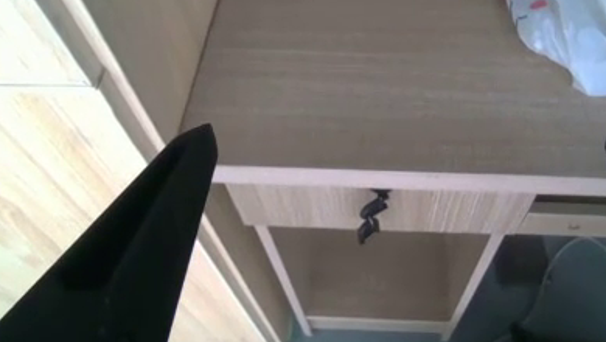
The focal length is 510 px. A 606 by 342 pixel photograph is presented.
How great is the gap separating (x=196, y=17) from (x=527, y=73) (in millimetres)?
309

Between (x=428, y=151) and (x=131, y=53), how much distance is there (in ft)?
0.766

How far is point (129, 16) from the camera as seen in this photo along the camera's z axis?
346mm

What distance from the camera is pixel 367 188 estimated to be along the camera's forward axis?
1.440ft

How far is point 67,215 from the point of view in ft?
1.606

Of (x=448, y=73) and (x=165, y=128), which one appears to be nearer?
(x=165, y=128)

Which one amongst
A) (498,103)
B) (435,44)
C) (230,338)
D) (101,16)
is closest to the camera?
(101,16)

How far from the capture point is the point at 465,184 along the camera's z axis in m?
0.403

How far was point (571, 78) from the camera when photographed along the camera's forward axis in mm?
440

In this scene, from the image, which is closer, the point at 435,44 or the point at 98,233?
the point at 98,233

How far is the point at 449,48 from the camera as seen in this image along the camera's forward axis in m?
0.469

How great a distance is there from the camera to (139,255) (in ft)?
0.304

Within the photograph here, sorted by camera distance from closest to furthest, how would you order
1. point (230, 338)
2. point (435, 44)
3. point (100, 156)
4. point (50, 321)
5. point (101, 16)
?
point (50, 321) < point (101, 16) < point (100, 156) < point (435, 44) < point (230, 338)

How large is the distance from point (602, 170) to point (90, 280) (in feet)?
1.339

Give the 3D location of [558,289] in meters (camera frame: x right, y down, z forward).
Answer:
(0.536, 0.250, 1.015)

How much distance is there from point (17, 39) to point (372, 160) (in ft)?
0.821

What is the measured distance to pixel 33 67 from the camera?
0.311 metres

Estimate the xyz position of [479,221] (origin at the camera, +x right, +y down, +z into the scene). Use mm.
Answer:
(179, 51, 498)

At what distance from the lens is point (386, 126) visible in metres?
0.428

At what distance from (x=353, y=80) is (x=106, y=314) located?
0.397m

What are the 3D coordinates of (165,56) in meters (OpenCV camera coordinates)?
(-0.105, -0.089, 0.406)

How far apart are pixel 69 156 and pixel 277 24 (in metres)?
0.226

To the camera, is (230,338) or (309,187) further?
(230,338)
